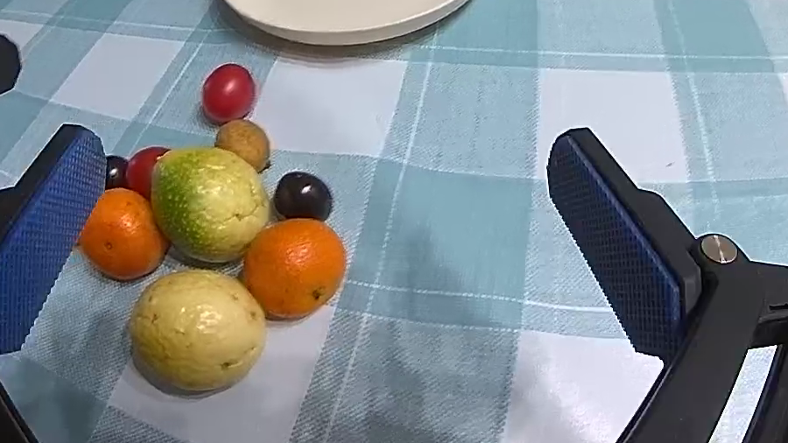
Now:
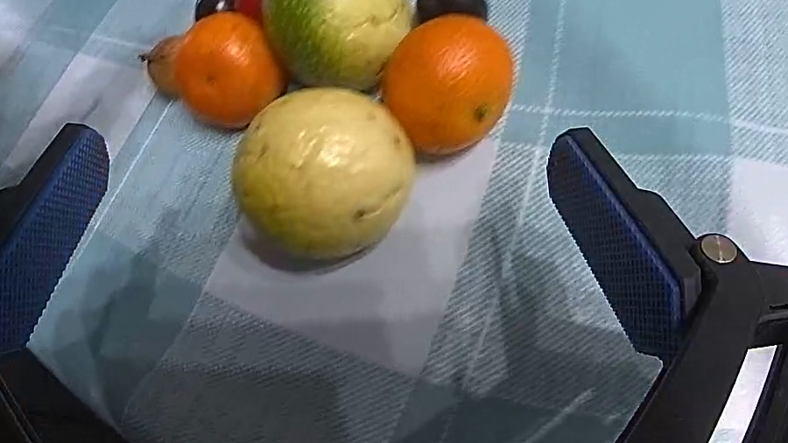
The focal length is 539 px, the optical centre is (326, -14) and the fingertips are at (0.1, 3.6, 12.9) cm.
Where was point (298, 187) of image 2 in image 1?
[182, 346]
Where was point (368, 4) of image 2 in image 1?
[234, 204]
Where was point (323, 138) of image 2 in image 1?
[199, 314]
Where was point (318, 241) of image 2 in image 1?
[197, 380]
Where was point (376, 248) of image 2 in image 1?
[238, 384]
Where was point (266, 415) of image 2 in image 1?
out of view
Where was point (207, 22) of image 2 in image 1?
[107, 197]
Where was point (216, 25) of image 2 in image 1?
[114, 201]
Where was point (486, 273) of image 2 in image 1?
[323, 404]
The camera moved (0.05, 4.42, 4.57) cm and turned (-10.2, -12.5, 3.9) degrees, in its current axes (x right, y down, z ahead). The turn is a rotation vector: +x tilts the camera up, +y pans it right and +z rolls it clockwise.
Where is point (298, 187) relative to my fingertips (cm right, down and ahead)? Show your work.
Same point in image 1: (182, 346)
Lens distortion: too large to triangulate
Estimated depth: about 12.2 cm
Right of the camera: about -0.7 cm
Down from the camera: about 4.8 cm
Offset = (right, down, depth) - fingertips = (-0.7, 4.8, 12.2) - (0.1, 3.6, 12.9) = (-0.8, 1.2, -0.7) cm
If I closed now, would that point be between the fingertips? yes
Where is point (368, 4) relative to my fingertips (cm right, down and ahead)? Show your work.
Same point in image 1: (234, 204)
Lens distortion: too large to triangulate
Estimated depth: about 16.5 cm
Right of the camera = (x - centre x) * depth / focal length = (368 - 326) * 16.5 / 539 = 1.3 cm
Down from the camera = (y - centre y) * depth / focal length = (4 - (-14)) * 16.5 / 539 = 0.6 cm
Offset = (right, down, depth) - fingertips = (1.3, 0.6, 16.5) - (0.1, 3.6, 12.9) = (1.2, -3.0, 3.6) cm
If I closed now, would that point be between the fingertips? no
